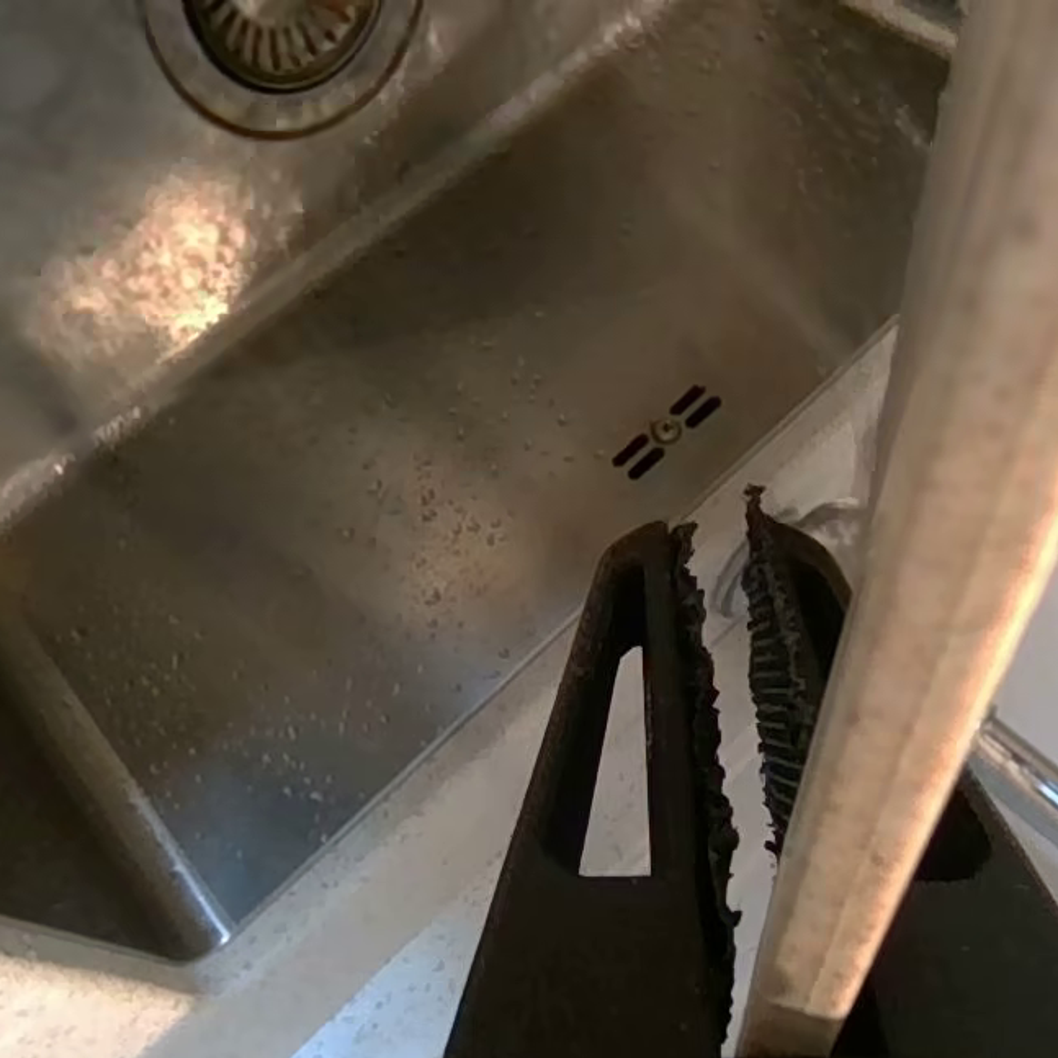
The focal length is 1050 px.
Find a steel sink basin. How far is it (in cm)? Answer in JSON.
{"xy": [133, 427], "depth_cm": 43.2}
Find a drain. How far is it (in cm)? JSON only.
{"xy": [278, 62], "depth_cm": 39.0}
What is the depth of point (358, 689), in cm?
38.3
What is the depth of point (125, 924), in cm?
31.7
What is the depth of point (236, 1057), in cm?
37.0
